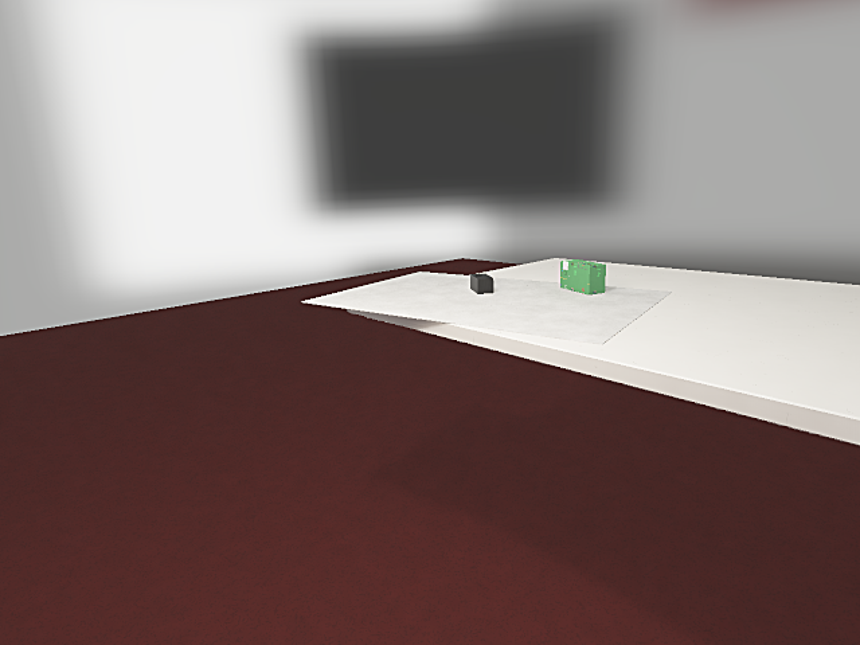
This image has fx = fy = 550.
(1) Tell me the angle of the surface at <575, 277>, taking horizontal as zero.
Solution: 90 degrees.
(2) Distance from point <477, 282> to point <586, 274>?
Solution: 22 centimetres.
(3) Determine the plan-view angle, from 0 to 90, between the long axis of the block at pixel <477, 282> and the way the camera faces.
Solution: 9 degrees.
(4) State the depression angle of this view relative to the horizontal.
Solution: 14 degrees.
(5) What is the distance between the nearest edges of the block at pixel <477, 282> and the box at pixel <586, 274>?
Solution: 15 centimetres.
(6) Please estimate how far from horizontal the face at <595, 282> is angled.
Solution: 90 degrees.
